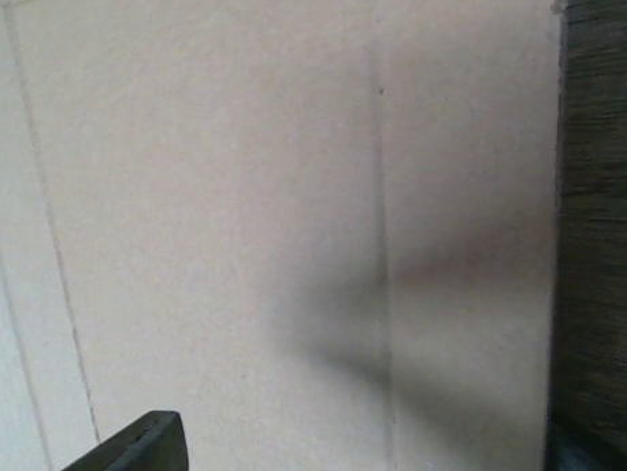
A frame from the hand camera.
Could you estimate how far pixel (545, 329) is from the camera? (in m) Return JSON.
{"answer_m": 0.092}
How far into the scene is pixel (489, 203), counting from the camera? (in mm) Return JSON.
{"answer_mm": 97}
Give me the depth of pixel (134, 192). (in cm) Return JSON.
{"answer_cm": 15.9}
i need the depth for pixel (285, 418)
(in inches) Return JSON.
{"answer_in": 5.5}
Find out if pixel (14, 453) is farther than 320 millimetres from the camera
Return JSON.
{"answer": false}
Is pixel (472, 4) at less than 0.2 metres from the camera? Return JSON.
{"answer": true}
